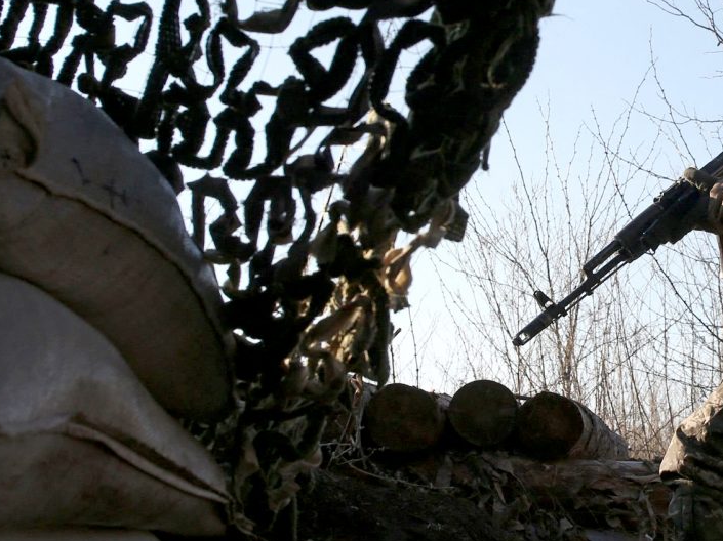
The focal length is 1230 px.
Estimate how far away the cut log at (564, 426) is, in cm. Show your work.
Edge pixels: (513, 440), (624, 440)
Physical span ≈ 35.5 cm
Span in the image = 624 - 513 = 111 px
Distance from the camera = focal length · physical span / span in the image = 1230 · 35.5 / 111 = 393.4 cm
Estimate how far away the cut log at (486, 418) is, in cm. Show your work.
Edge pixels: (446, 413), (517, 413)
Physical span ≈ 22.4 cm
Span in the image = 517 - 446 = 71 px
Distance from the camera = focal length · physical span / span in the image = 1230 · 22.4 / 71 = 388.1 cm
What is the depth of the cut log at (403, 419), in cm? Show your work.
Edge pixels: (362, 419), (445, 419)
Physical span ≈ 26.5 cm
Span in the image = 445 - 362 = 83 px
Distance from the camera = focal length · physical span / span in the image = 1230 · 26.5 / 83 = 392.7 cm
